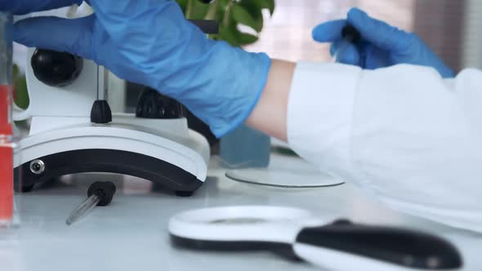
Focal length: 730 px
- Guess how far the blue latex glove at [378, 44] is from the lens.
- 86.3 centimeters.
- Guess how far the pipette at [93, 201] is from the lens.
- 58.4 centimeters.
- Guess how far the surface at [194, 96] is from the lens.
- 54.9 centimeters.
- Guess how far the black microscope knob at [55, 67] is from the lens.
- 63.4 centimeters.
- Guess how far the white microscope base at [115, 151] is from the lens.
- 61.7 centimeters.
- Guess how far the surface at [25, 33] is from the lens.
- 59.8 centimeters.
